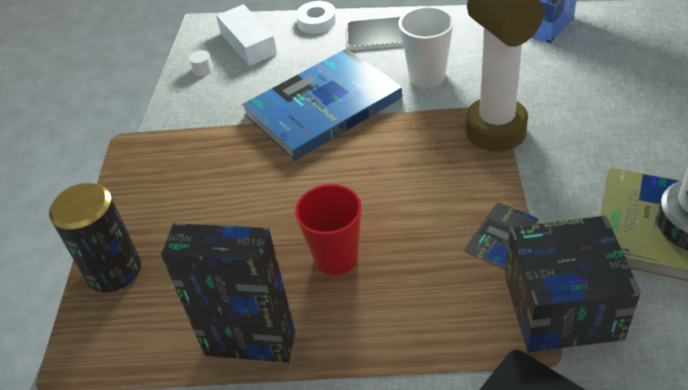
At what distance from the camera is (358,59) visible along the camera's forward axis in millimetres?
1086

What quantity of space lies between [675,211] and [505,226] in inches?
7.16

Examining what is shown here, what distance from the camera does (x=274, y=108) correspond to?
1.027 m

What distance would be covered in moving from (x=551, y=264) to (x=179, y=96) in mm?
617

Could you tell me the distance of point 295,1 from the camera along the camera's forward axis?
2.709m

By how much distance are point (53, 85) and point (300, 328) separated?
200.0 centimetres

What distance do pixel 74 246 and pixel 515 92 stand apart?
1.778ft

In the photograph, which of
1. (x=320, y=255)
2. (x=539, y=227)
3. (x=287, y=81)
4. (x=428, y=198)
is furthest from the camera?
(x=287, y=81)

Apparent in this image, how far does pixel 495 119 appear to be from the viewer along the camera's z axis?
93.4 centimetres

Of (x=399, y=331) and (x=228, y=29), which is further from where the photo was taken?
(x=228, y=29)

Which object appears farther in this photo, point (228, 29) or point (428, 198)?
point (228, 29)

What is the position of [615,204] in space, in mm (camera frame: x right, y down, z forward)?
(313, 11, 858)

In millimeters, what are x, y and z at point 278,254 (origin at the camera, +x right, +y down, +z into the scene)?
(-77, 69, 875)

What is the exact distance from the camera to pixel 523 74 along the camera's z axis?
1.058 meters

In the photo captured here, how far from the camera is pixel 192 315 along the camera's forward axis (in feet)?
2.399

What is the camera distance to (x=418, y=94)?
105.0 cm

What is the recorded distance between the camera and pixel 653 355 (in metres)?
0.743
